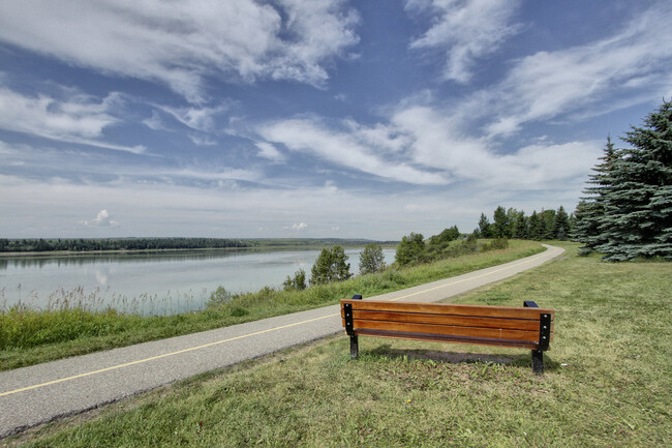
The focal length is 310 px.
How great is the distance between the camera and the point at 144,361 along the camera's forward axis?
15.2 feet

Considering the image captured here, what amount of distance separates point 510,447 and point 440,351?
2.25 metres

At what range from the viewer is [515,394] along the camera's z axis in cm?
324

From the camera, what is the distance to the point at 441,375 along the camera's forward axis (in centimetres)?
376

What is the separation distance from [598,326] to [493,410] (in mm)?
3972

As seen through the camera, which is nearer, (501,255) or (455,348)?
(455,348)

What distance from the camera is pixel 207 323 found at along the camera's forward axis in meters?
6.86

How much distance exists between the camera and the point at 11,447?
2699 mm

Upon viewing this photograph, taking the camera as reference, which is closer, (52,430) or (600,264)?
(52,430)

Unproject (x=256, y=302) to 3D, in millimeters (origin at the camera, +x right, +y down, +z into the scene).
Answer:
(-2639, 2622, 10391)

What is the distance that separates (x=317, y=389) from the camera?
11.4 feet

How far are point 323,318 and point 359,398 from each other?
4085 mm

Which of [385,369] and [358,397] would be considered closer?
[358,397]

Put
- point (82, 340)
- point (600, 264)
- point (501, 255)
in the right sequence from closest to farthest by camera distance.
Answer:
1. point (82, 340)
2. point (600, 264)
3. point (501, 255)

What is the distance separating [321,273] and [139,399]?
40780 mm

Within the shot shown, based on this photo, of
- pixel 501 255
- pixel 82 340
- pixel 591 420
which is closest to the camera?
pixel 591 420

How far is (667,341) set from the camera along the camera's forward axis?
14.9ft

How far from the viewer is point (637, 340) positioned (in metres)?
4.63

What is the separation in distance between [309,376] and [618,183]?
21.2 m

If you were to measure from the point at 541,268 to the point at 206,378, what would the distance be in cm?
1725

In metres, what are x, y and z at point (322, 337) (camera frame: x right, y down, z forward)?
(-0.26, 2.08, 5.69)

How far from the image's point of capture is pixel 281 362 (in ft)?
14.4

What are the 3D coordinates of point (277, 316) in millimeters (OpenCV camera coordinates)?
(-1456, 2293, 7762)
